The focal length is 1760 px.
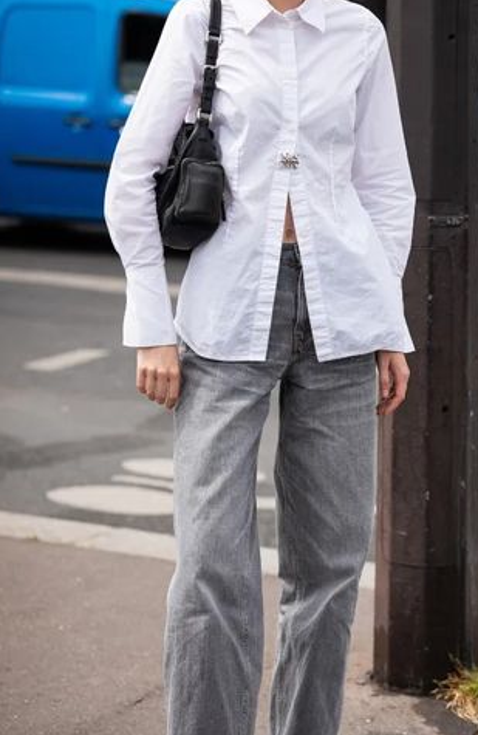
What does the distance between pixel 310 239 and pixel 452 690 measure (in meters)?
1.42

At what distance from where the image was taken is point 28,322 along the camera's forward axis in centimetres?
1021

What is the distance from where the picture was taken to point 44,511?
622 cm

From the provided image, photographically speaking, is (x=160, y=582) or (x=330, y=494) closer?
(x=330, y=494)

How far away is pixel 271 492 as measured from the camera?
6.67 metres

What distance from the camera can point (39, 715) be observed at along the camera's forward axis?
4.15 m

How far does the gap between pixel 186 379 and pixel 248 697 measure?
62 centimetres

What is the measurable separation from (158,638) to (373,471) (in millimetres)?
1452

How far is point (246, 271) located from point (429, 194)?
3.04 feet

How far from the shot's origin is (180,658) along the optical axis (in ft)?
10.9

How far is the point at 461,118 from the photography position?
4.01m

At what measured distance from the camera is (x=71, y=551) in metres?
5.60

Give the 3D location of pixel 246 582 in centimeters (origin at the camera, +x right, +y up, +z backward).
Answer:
(1, -40, -333)

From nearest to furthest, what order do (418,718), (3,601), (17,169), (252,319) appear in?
(252,319) < (418,718) < (3,601) < (17,169)

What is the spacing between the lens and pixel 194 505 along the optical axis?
10.8 ft

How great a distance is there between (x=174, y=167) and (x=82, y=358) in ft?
19.6

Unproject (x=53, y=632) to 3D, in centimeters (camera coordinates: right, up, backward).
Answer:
(-50, -72, -480)

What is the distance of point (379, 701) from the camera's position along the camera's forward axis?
419cm

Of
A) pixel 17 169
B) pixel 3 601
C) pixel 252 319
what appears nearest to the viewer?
pixel 252 319

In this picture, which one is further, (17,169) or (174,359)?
(17,169)

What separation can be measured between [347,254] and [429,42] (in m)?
0.90

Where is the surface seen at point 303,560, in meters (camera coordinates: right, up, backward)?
(0.13, -0.38, -3.45)

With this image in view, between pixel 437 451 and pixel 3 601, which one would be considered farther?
pixel 3 601
